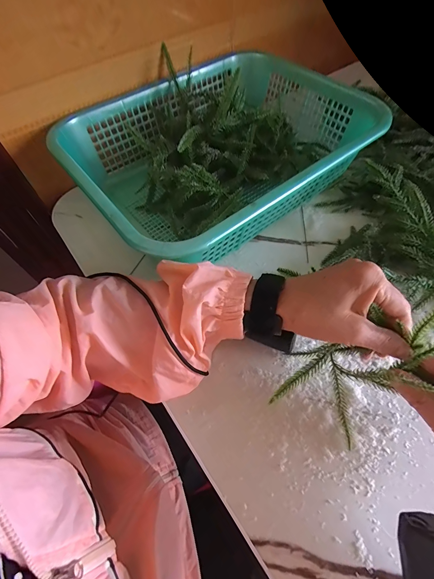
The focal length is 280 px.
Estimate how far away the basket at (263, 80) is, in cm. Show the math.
Edge pixels: (133, 249), (365, 93)
Physical size ≈ 39.9 cm
Size in the image = √((365 - 133)² + (249 - 93)²) = 280 px
Depth = focal length × physical size / size in the image = 280 × 39.9 / 280 = 39.9 cm
